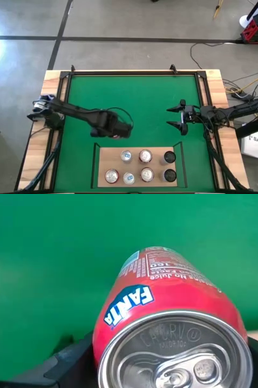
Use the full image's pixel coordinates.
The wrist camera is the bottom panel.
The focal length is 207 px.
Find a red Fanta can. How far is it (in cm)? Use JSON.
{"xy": [171, 346], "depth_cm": 7.6}
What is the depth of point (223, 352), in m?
0.077
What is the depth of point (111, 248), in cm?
22.7
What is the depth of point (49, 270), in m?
0.224
